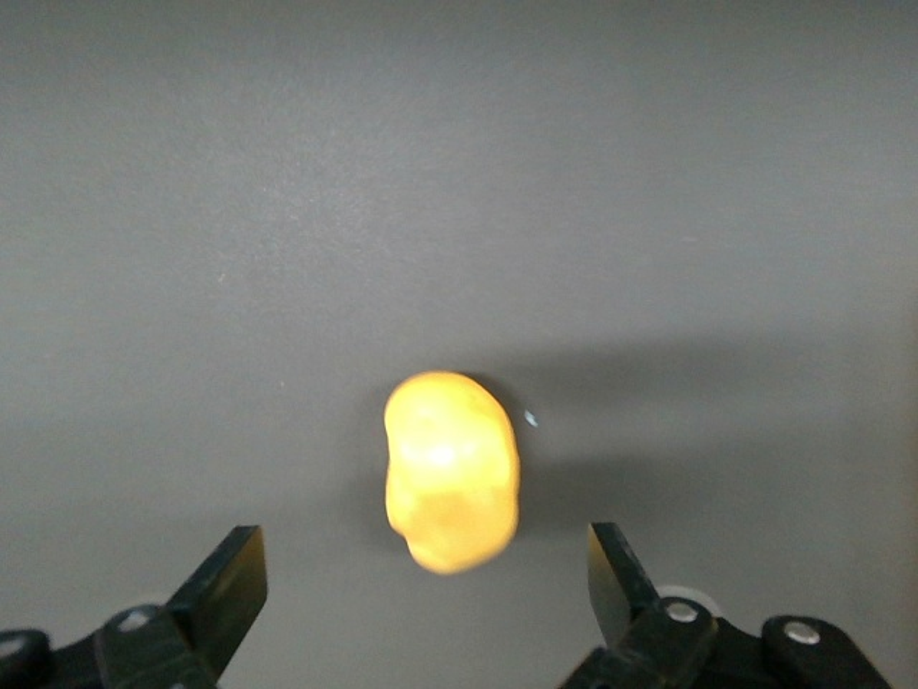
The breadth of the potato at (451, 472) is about 0.06 m.
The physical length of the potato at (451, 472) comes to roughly 0.09 m.
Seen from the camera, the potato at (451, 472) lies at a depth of 0.24 m.
